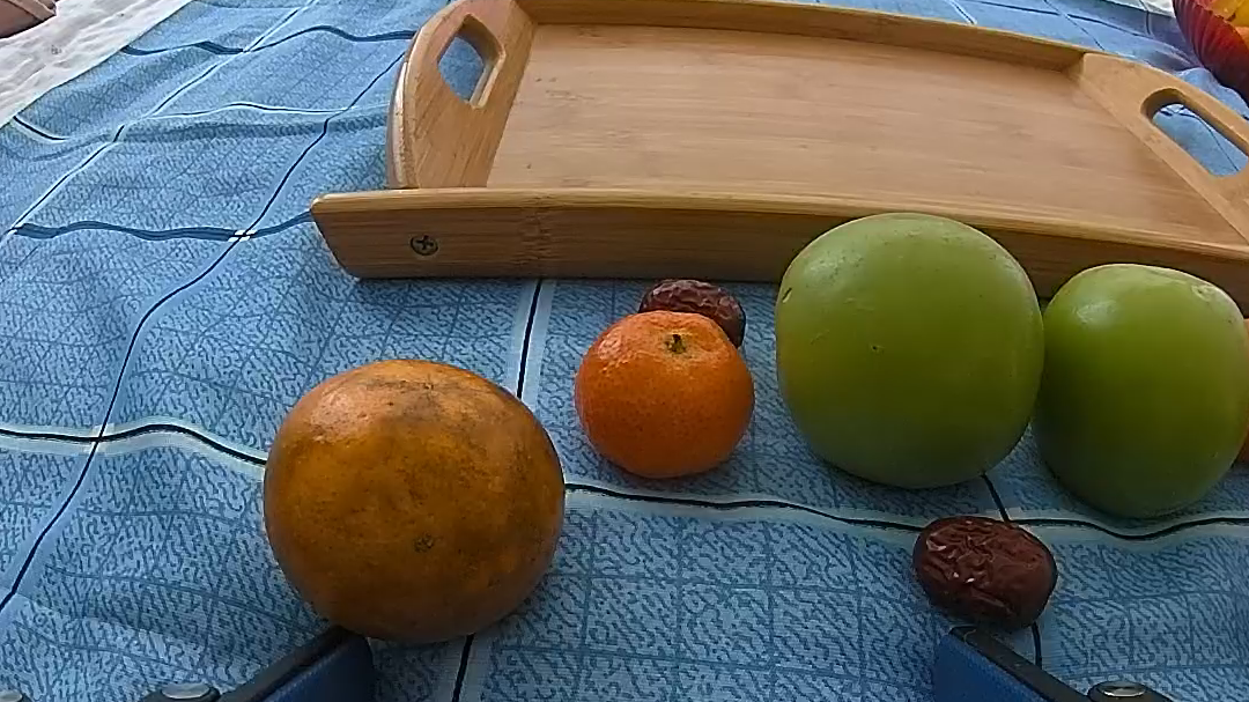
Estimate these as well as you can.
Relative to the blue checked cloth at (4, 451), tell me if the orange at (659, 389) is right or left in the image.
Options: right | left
right
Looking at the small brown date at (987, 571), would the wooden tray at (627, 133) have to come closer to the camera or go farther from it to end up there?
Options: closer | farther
closer
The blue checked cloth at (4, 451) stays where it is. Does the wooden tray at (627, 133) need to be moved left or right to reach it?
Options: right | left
left
